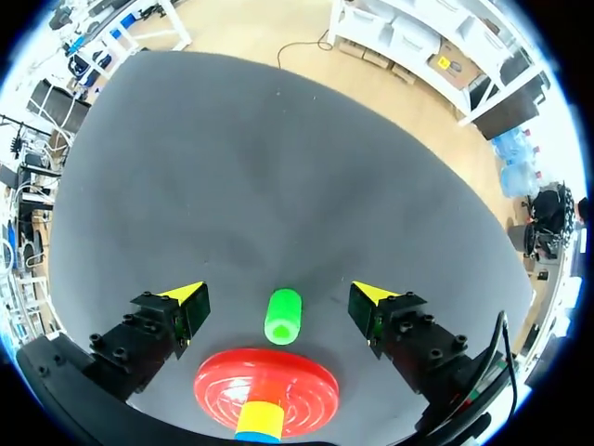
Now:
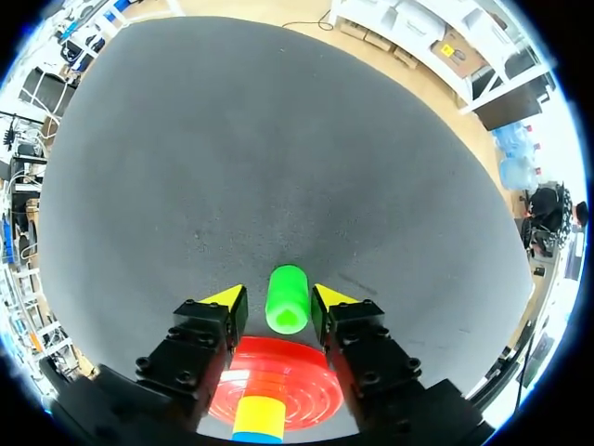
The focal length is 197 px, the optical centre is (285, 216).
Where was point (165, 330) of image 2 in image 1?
hidden
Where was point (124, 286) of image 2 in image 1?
hidden
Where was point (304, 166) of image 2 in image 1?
[299, 202]
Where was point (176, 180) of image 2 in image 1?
[187, 212]
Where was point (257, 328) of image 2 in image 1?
[258, 340]
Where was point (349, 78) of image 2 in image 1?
[340, 114]
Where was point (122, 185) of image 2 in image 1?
[137, 212]
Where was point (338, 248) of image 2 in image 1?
[329, 273]
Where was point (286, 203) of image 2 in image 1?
[283, 235]
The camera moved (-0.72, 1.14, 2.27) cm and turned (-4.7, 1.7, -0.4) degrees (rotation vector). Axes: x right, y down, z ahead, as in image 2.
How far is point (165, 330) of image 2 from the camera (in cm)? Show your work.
In image 1: hidden, so can't triangulate
Depth by eye: about 14.7 cm
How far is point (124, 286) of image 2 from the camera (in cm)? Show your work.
In image 1: hidden, so can't triangulate
Depth by eye: about 14.6 cm
